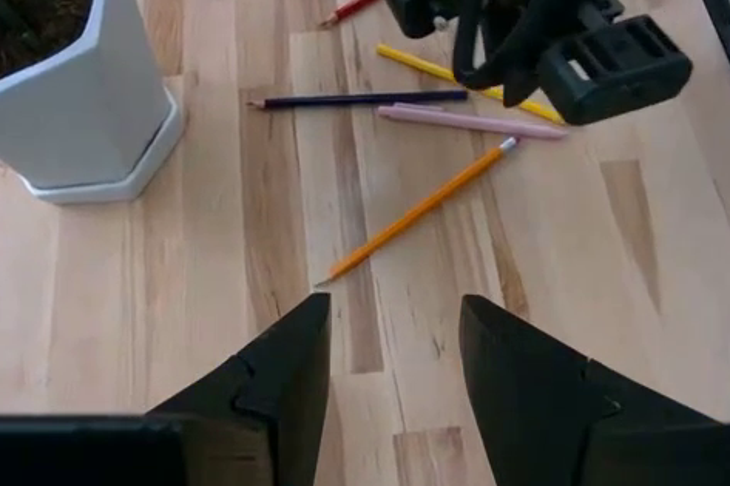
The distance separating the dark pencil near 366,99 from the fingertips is 31cm.
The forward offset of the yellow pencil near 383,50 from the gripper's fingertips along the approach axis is 34cm.
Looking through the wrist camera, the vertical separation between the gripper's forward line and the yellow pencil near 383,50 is 6cm up.
